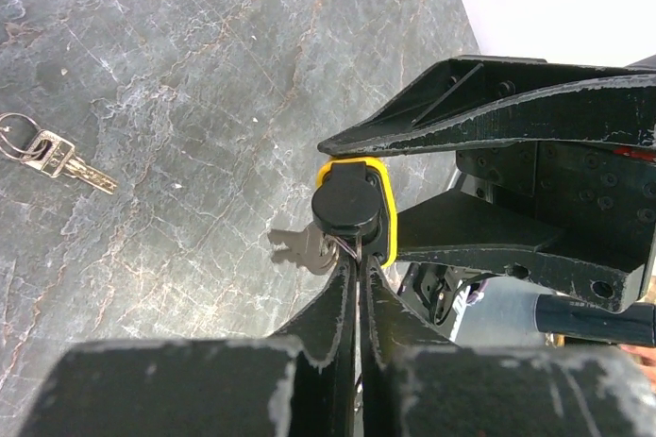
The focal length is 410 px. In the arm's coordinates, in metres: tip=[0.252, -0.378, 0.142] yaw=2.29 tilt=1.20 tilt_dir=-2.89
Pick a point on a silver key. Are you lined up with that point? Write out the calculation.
Silver key: pixel (316, 248)
Going straight down, the gripper lands at: (183, 260)
Error right in the image ≈ -0.006 m, after correcting for the viewing angle (in raw pixels, the point is right of the landing spot)
Error up in the image ≈ 0.005 m
Image right, in the arm's axes = (cos(yaw), sin(yaw)) = (cos(2.29), sin(2.29)) = (-0.659, 0.752)
Image up, in the arm's axes = (-sin(yaw), cos(yaw)) = (-0.752, -0.659)
Move = error right × image right + error up × image up = -0.006 × (-0.659, 0.752) + 0.005 × (-0.752, -0.659) = (0.000, -0.008) m
Goal = tip + move = (0.252, -0.378) + (0.000, -0.008) = (0.252, -0.386) m
Length of the move = √(0.000² + (-0.008)²) = 0.008 m
Lined up (within 0.02 m)? 0.008 < 0.02, so yes
